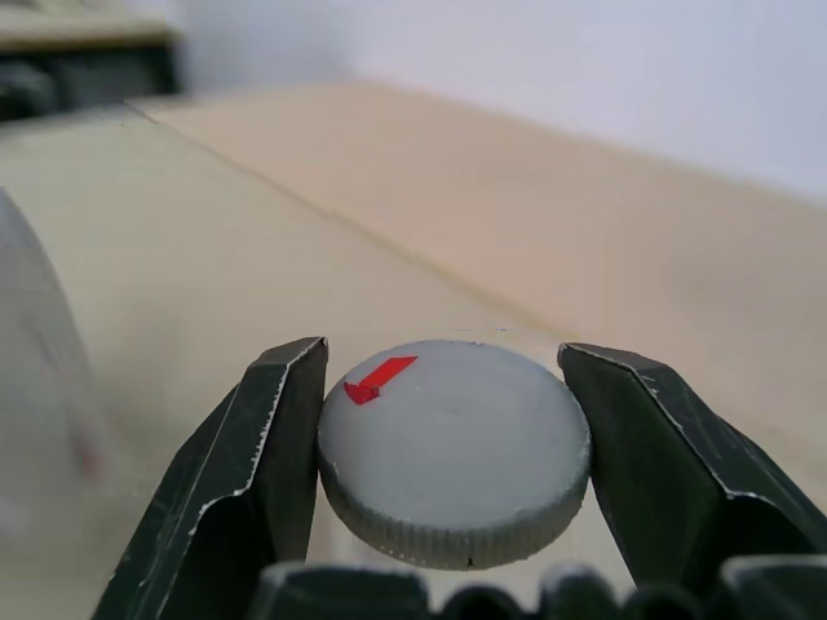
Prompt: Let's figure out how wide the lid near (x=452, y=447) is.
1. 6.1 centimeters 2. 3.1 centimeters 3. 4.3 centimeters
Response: 3

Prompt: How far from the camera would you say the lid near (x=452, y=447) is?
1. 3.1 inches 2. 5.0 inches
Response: 1

